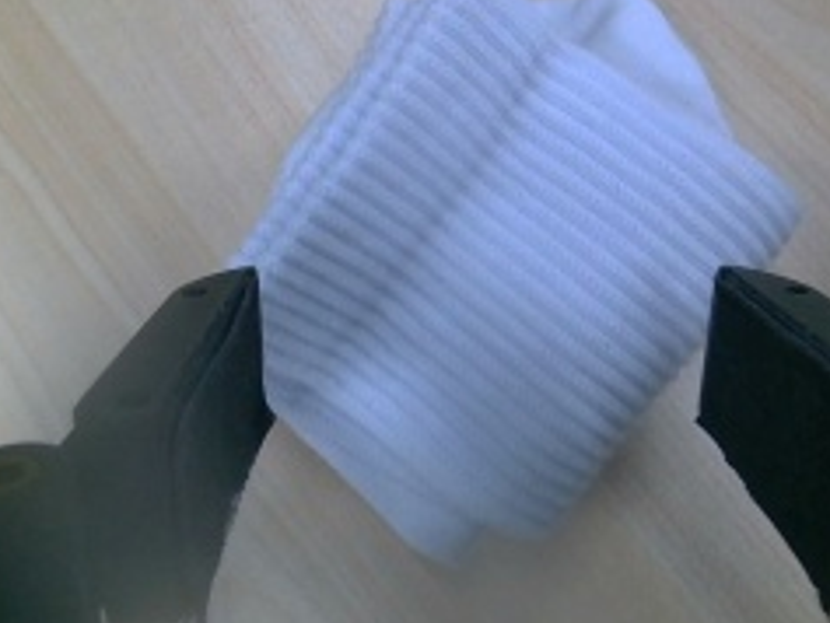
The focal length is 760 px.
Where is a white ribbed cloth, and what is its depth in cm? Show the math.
Position in the image: (523, 194)
Edge pixels: (321, 453), (667, 22)
Size in the image = sqrt((667 - 321)^2 + (453 - 22)^2) = 553 px
Real size ≈ 10.1 cm
Depth = focal length * real size / size in the image = 760 * 10.1 / 553 = 13.9 cm
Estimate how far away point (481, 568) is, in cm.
15.0
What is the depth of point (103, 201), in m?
0.167
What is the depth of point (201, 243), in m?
0.164
